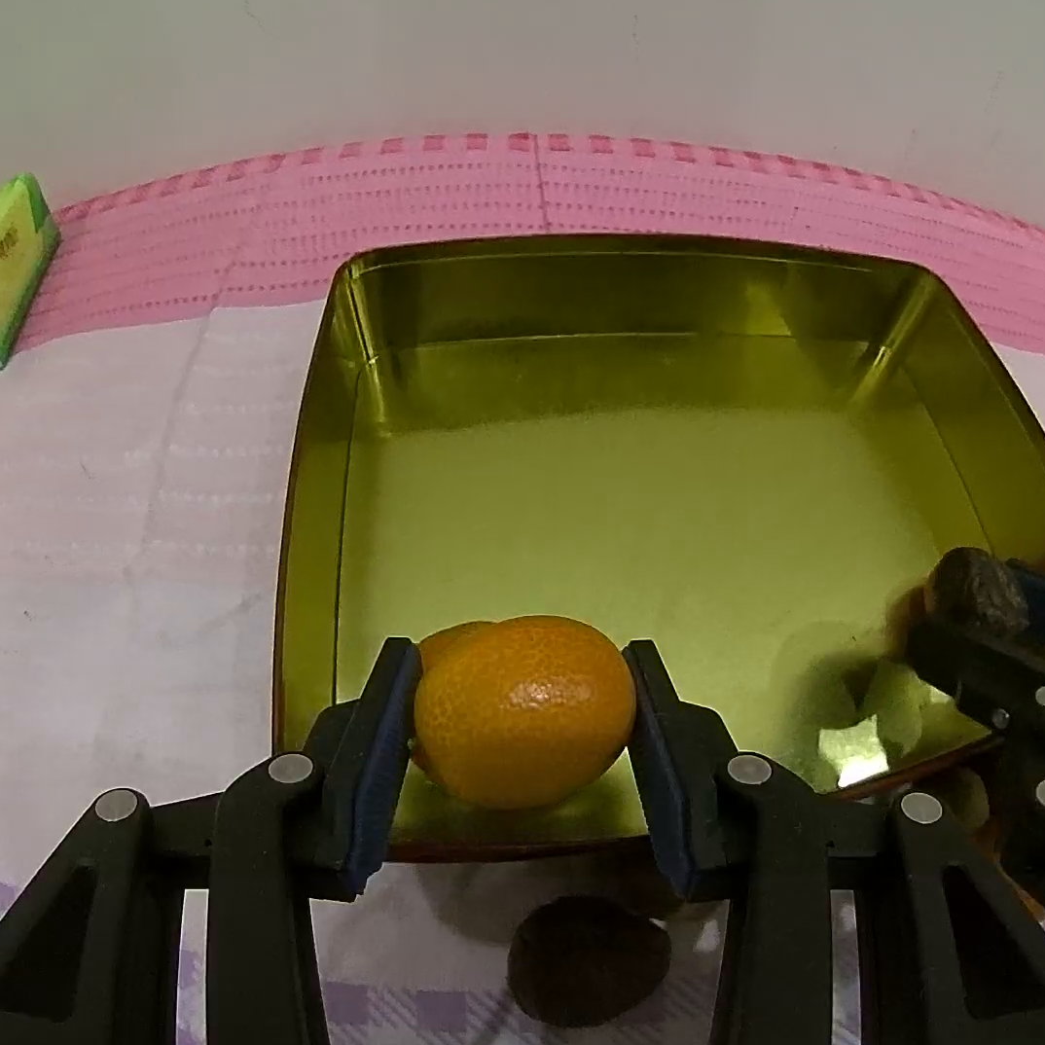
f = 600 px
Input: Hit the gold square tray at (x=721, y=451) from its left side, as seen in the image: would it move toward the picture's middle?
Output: no
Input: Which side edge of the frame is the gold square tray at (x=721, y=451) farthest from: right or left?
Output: left
